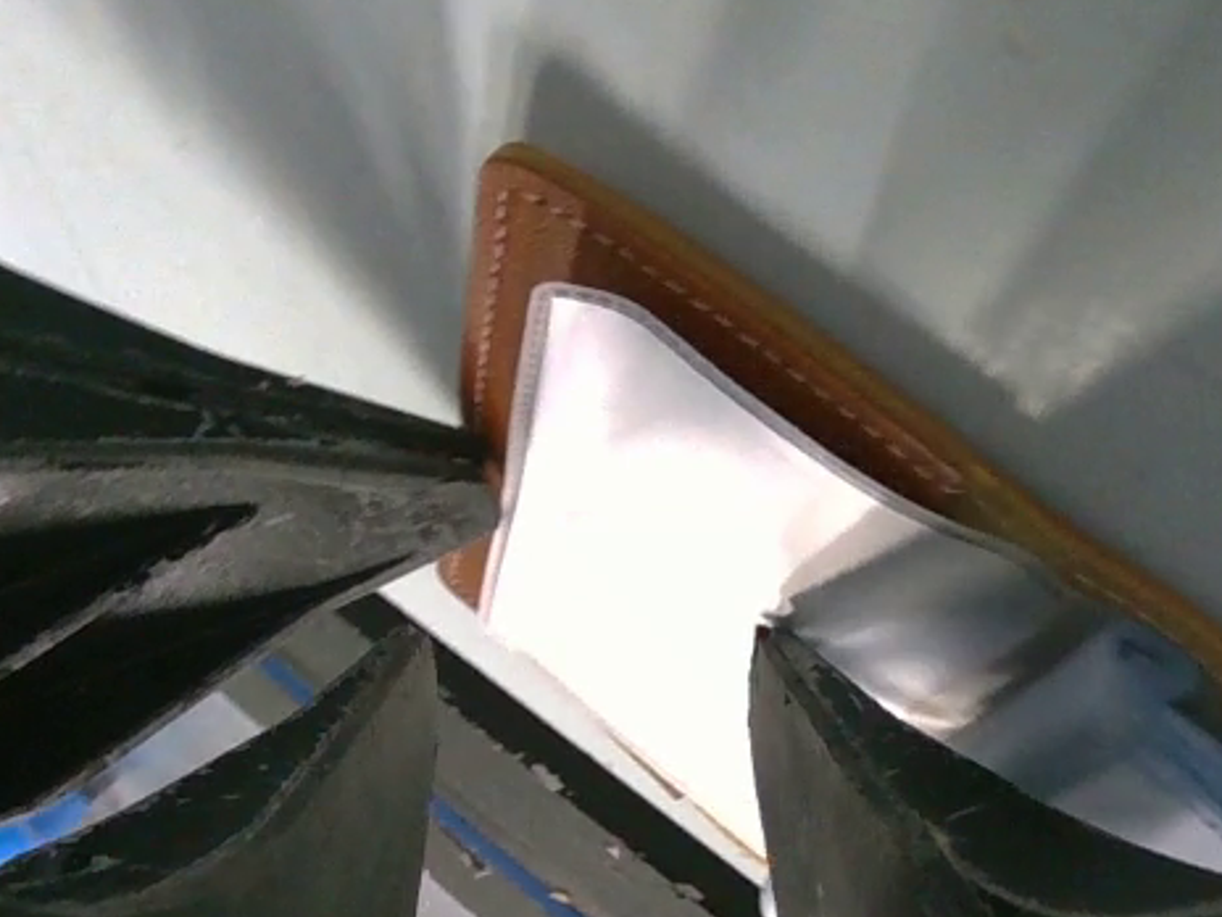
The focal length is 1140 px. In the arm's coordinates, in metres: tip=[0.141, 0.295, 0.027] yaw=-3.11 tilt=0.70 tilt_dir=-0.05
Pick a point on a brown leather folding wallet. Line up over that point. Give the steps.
Brown leather folding wallet: at (567, 233)
Where the gripper would land: (638, 602)
Offset right in the image ≈ -0.011 m
Offset up in the image ≈ 0.054 m
Image right, in the arm's axes = (cos(yaw), sin(yaw)) = (cos(-3.11), sin(-3.11)) = (-1.000, -0.032)
Image up, in the arm's axes = (-sin(yaw), cos(yaw)) = (0.032, -1.000)
Move = offset right × image right + offset up × image up = -0.011 × (-1.000, -0.032) + 0.054 × (0.032, -1.000) = (0.013, -0.054) m
New position = tip + move = (0.141, 0.295) + (0.013, -0.054) = (0.154, 0.241) m
Length of the move = √(0.013² + (-0.054)²) = 0.056 m
Already lined up (within 0.02 m)? 0.056 ≥ 0.02, so no
